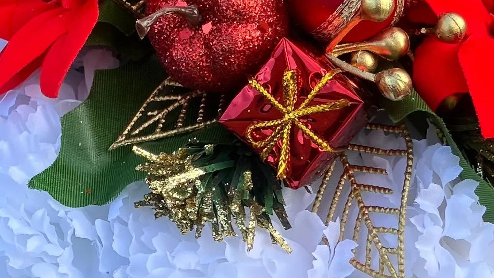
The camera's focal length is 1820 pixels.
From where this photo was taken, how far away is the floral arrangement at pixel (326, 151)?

I'd say 52.7 centimeters.

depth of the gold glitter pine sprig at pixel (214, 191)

Roughly 53.5 centimeters.

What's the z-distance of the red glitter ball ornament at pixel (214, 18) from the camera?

Approximately 52.5 centimeters.

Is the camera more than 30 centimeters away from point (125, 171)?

yes

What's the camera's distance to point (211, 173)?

53.9 centimeters or so.

